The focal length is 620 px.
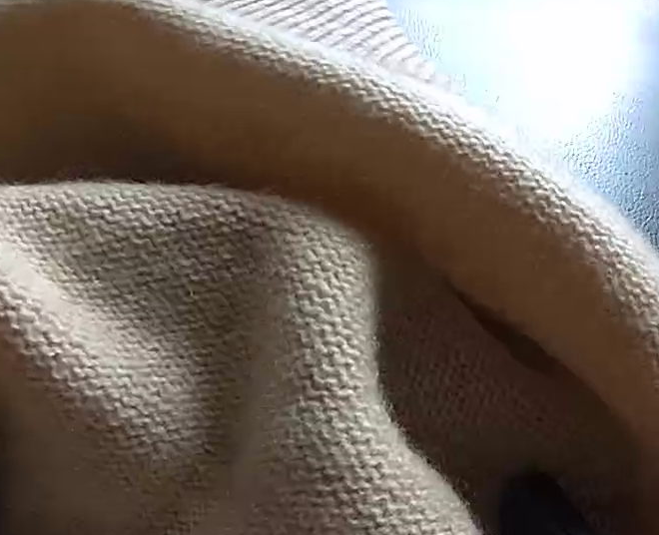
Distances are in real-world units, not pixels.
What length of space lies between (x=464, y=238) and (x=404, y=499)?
0.044 meters

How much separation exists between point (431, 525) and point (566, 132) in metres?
0.184

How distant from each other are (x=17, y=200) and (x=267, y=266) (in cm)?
4.3

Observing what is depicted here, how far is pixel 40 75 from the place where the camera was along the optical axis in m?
0.114

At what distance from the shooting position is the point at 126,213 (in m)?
0.095

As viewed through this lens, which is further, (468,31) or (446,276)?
(468,31)

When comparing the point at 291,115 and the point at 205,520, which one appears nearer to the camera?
the point at 205,520

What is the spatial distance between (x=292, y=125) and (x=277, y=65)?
11 mm

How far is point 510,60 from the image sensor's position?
0.820ft

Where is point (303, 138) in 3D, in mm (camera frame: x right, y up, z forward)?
(-4, 23, 106)

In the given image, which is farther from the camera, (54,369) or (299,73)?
(299,73)

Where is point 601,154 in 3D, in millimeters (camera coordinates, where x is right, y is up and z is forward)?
(106, 43, 217)

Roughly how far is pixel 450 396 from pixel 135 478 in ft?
0.177

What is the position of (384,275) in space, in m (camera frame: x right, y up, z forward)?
(0.010, -0.001, 0.105)

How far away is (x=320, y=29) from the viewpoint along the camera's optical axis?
16.4 centimetres

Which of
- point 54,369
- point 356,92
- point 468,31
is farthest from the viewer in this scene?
point 468,31

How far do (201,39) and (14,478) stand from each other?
86mm

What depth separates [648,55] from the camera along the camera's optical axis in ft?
0.954

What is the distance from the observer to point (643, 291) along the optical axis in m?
0.089

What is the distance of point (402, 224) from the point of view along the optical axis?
0.106 meters

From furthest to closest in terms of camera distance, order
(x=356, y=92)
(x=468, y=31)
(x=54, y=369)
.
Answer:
(x=468, y=31)
(x=356, y=92)
(x=54, y=369)

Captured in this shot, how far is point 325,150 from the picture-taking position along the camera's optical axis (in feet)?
0.347

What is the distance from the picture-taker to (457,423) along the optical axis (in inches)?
4.02
